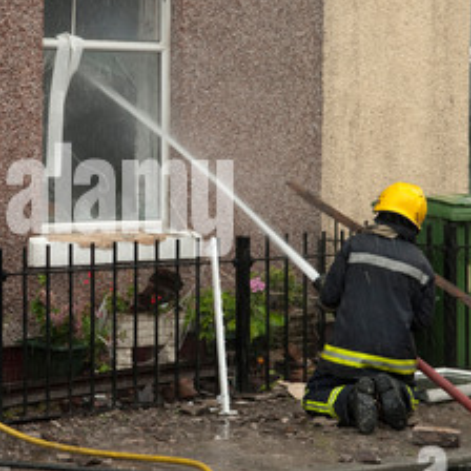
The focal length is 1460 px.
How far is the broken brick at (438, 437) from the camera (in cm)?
798.8
